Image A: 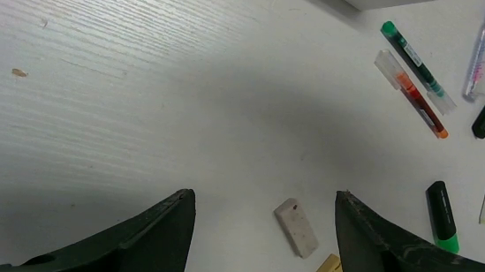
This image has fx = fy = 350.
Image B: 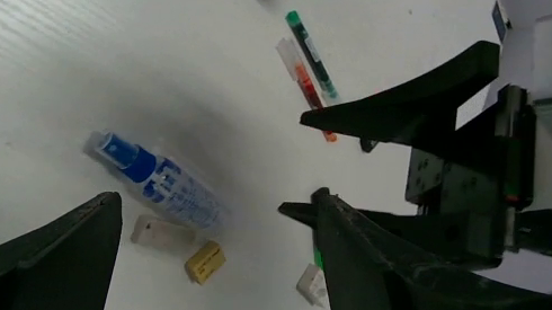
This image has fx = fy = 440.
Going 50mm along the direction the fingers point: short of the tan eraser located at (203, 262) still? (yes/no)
yes
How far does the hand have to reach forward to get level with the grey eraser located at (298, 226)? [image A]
Along where the gripper points, the separation between its tips and the grey eraser located at (298, 226) is 60mm.
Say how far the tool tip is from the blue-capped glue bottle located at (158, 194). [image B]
The distance from the fingertips to the blue-capped glue bottle located at (158, 194) is 176mm.
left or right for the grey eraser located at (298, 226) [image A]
For alignment with the grey eraser located at (298, 226), the direction of travel is right.
